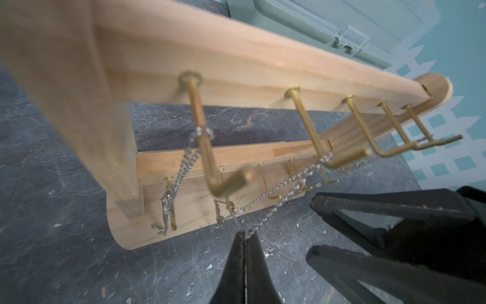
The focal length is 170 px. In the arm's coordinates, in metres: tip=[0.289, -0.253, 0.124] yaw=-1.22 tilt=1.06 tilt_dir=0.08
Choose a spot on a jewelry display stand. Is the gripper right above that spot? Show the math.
Jewelry display stand: at (237, 60)
Where the gripper would land: (200, 248)
Gap right in the picture ≈ -0.036 m (as if seen from straight overhead; perspective puts the point's pixel right of the landing spot)
Gap up in the picture ≈ 0.039 m
Picture right, in the arm's axes = (cos(yaw), sin(yaw)) = (cos(-1.22), sin(-1.22)) = (0.344, -0.939)
Picture up, in the arm's axes = (-sin(yaw), cos(yaw)) = (0.939, 0.344)
Move = gap right × picture right + gap up × picture up = -0.036 × (0.344, -0.939) + 0.039 × (0.939, 0.344) = (0.024, 0.047) m
Target = tip + move = (0.289, -0.253) + (0.024, 0.047) = (0.313, -0.206) m
Distance to move = √(0.024² + 0.047²) = 0.053 m
Lined up (within 0.02 m)? 0.053 ≥ 0.02, so no
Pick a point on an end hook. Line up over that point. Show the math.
End hook: at (202, 147)
Where the gripper would land: (200, 248)
Gap right in the picture ≈ -0.040 m
Gap up in the picture ≈ 0.016 m
Picture right, in the arm's axes = (cos(yaw), sin(yaw)) = (cos(-1.22), sin(-1.22)) = (0.344, -0.939)
Picture up, in the arm's axes = (-sin(yaw), cos(yaw)) = (0.939, 0.344)
Move = gap right × picture right + gap up × picture up = -0.040 × (0.344, -0.939) + 0.016 × (0.939, 0.344) = (0.001, 0.043) m
Target = tip + move = (0.289, -0.253) + (0.001, 0.043) = (0.290, -0.210) m
Distance to move = √(0.001² + 0.043²) = 0.043 m
Already lined up (within 0.02 m)? 0.043 ≥ 0.02, so no
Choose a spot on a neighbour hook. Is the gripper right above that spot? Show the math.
Neighbour hook: at (315, 137)
Where the gripper would land: (200, 248)
Gap right in the picture ≈ -0.002 m
Gap up in the picture ≈ 0.029 m
Picture right, in the arm's axes = (cos(yaw), sin(yaw)) = (cos(-1.22), sin(-1.22)) = (0.344, -0.939)
Picture up, in the arm's axes = (-sin(yaw), cos(yaw)) = (0.939, 0.344)
Move = gap right × picture right + gap up × picture up = -0.002 × (0.344, -0.939) + 0.029 × (0.939, 0.344) = (0.027, 0.012) m
Target = tip + move = (0.289, -0.253) + (0.027, 0.012) = (0.316, -0.241) m
Distance to move = √(0.027² + 0.012²) = 0.030 m
Lined up (within 0.02 m)? 0.030 ≥ 0.02, so no
